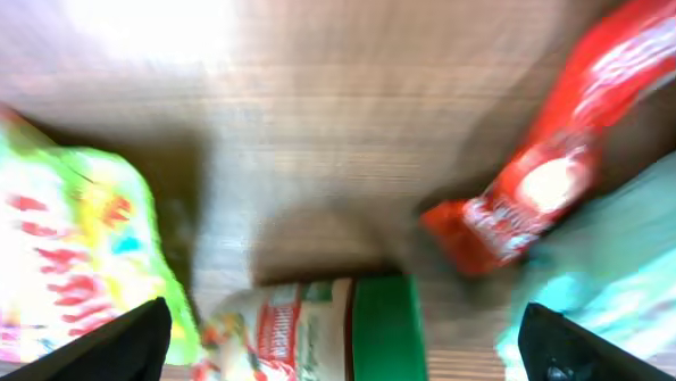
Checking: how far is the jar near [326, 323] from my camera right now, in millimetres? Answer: It's about 141 mm away.
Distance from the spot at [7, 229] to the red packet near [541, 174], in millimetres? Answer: Approximately 196 mm.
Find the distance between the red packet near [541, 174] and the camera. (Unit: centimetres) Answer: 12.2 cm from the camera.
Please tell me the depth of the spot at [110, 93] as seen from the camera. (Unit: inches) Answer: Depth: 5.8 in.
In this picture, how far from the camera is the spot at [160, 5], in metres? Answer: 0.129 m, roughly.
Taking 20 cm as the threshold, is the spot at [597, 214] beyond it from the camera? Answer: no
